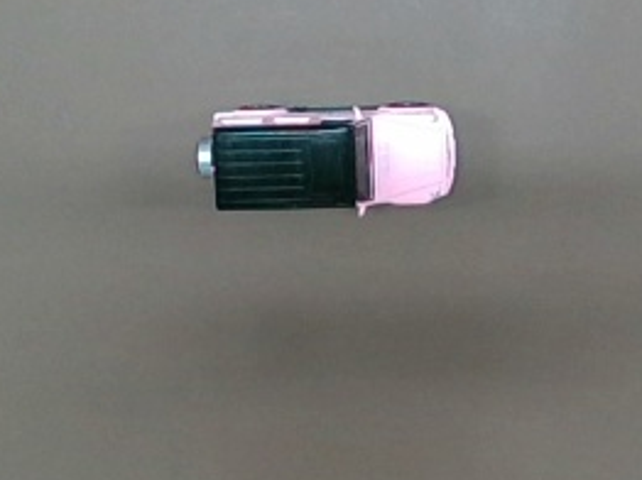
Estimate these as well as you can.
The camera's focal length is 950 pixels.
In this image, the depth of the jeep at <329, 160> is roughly 40.8 centimetres.
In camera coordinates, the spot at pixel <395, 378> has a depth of 54.5 centimetres.
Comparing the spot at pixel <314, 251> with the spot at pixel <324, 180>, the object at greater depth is the spot at pixel <314, 251>.
